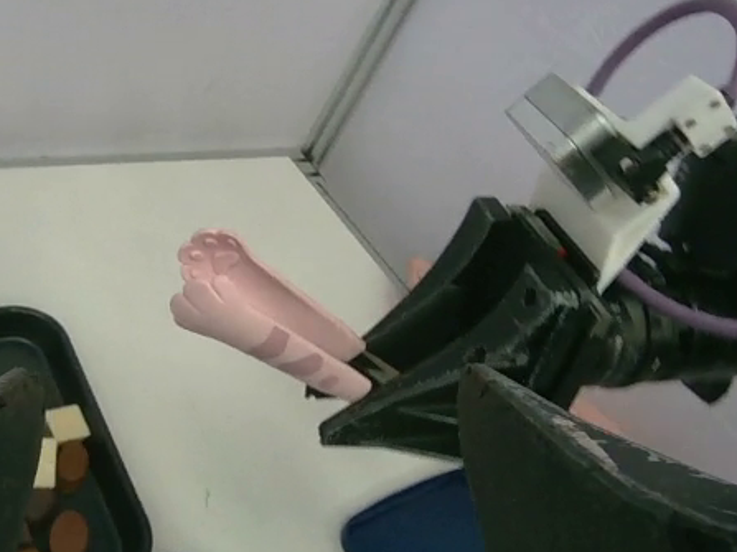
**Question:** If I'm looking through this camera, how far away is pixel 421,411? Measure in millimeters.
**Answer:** Estimated at 314 mm.

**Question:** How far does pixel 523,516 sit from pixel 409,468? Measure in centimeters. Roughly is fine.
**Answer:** Around 57 cm.

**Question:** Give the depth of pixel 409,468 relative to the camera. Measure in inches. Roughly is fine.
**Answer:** The camera is 26 in from pixel 409,468.

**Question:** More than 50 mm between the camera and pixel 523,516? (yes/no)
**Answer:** yes

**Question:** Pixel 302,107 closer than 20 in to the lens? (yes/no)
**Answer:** no

